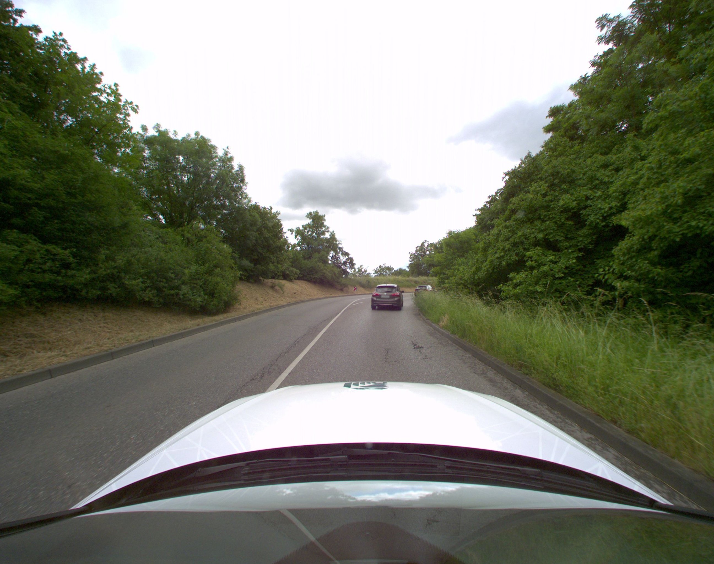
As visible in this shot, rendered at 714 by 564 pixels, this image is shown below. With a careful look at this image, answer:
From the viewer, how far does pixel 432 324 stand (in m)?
9.26

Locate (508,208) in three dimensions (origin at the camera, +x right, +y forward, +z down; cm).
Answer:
(472, 862, -230)

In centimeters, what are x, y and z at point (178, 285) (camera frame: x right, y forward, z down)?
(-698, 1015, 21)

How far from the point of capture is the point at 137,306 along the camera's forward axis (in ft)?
29.7

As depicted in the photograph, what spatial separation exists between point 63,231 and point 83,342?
9.25 feet

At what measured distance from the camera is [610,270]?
565cm

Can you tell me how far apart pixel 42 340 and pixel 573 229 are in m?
13.5

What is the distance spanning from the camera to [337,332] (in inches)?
322

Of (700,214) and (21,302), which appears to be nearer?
(700,214)

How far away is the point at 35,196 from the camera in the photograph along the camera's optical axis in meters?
6.02

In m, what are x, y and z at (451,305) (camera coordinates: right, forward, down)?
(2.69, 8.06, 0.75)

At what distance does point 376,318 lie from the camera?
11.7 metres

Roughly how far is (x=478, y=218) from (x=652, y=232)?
26.7 feet

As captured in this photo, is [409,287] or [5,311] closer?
[5,311]

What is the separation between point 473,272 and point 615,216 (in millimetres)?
6306

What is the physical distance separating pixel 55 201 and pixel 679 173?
40.0 feet

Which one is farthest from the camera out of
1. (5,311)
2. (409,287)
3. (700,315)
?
(409,287)

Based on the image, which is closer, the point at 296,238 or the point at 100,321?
the point at 100,321

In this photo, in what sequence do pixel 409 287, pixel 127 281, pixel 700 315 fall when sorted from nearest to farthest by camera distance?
pixel 700 315 → pixel 127 281 → pixel 409 287

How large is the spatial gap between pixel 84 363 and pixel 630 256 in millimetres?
10409

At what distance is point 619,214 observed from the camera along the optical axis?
4.62 m

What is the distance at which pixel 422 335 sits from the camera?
7.75 metres

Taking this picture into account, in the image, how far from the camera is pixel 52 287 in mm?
6886
